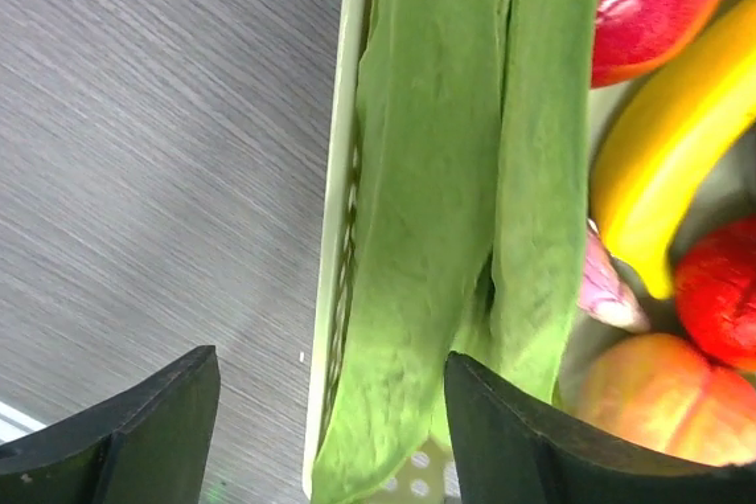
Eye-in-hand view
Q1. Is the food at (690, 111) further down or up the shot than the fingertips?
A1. Up.

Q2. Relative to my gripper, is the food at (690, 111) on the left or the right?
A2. Right.

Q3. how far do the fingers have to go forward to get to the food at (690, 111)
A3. 7.5 cm.

